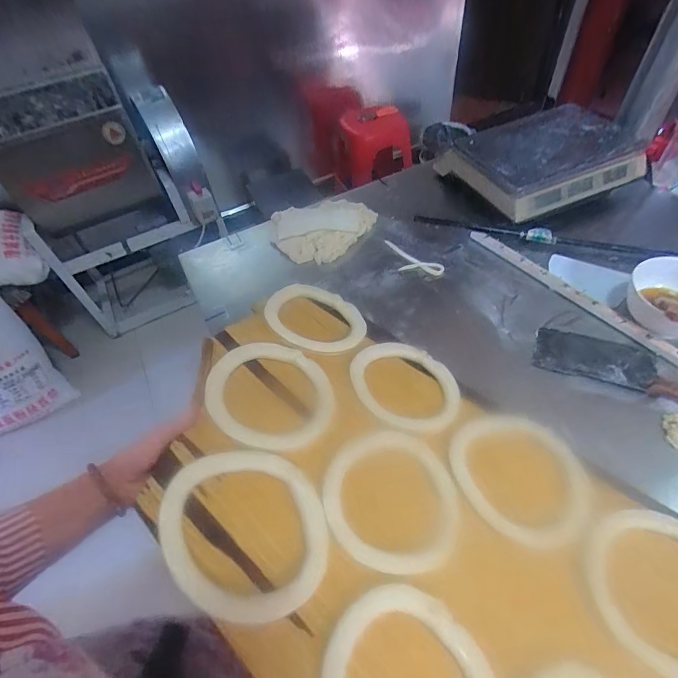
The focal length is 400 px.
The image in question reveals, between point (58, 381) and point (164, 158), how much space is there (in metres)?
0.97

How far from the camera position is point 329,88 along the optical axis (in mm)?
1691

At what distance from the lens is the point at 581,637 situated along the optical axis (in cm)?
40.9

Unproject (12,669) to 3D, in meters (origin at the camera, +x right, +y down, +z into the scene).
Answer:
(-0.175, 0.178, 0.213)

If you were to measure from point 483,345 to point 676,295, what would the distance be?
332 millimetres

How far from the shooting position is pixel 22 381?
1.50 meters

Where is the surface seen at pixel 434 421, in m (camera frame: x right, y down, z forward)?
(0.134, 0.116, 0.558)

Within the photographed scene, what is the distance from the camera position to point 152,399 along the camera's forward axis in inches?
78.30

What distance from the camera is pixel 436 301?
2.451ft

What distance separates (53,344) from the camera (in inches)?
72.70

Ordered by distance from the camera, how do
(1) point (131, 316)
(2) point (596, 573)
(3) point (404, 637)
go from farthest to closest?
(1) point (131, 316) > (2) point (596, 573) > (3) point (404, 637)

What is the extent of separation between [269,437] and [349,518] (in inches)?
5.14

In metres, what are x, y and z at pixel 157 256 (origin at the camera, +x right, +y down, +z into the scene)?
(-0.944, -0.428, 2.063)

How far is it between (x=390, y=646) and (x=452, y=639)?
0.200ft

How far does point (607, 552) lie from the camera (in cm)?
45.7

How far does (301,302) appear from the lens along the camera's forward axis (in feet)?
2.25

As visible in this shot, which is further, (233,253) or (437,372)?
(233,253)

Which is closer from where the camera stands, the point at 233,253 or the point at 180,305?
the point at 233,253

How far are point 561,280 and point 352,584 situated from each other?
0.65m

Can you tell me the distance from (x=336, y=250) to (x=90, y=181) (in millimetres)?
1025

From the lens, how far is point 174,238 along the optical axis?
71.52 inches

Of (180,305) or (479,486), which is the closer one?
(479,486)

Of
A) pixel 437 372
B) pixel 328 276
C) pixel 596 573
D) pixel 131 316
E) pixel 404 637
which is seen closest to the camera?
pixel 404 637
